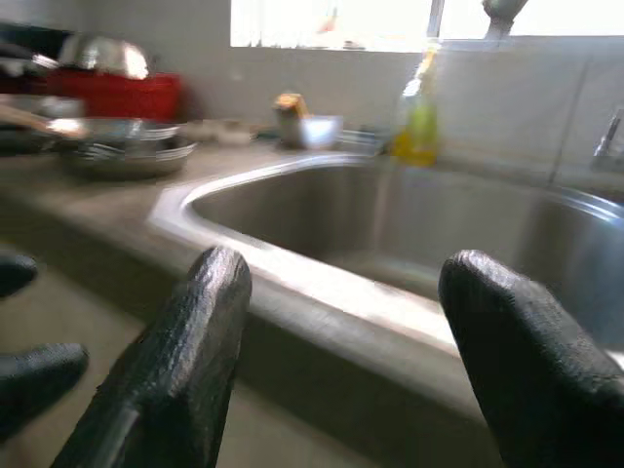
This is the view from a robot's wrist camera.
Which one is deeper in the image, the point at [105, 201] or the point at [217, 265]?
The point at [105, 201] lies farther out.
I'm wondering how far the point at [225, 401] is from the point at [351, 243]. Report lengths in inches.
My estimate is 24.3 inches.
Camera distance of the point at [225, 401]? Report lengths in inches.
About 2.9 inches from the camera.
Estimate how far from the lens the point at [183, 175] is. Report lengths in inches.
I'd say 18.9 inches.
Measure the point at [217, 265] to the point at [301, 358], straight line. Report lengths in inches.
Looks like 5.3 inches.
